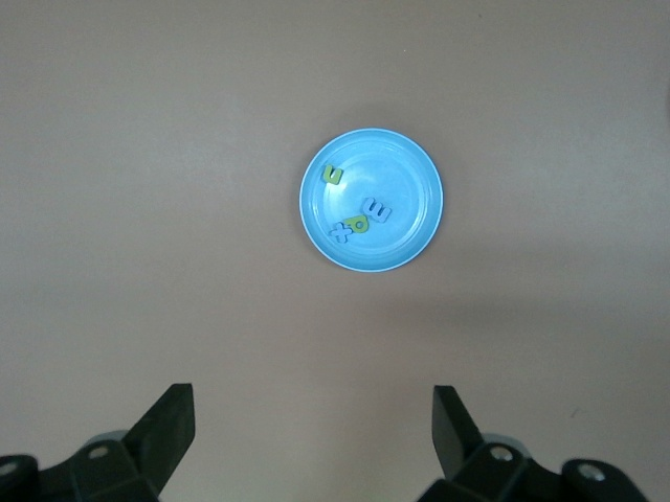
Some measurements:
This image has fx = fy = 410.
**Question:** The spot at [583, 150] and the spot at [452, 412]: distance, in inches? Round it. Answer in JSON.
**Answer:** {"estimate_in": 23}

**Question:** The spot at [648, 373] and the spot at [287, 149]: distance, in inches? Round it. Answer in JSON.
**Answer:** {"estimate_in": 25}

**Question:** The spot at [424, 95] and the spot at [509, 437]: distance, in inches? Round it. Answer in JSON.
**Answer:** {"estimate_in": 21}

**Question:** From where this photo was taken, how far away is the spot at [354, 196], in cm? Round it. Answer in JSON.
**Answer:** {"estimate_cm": 59}

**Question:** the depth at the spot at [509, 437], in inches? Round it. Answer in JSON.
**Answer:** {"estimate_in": 25}

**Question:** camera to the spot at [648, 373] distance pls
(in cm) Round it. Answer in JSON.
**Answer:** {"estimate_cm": 61}

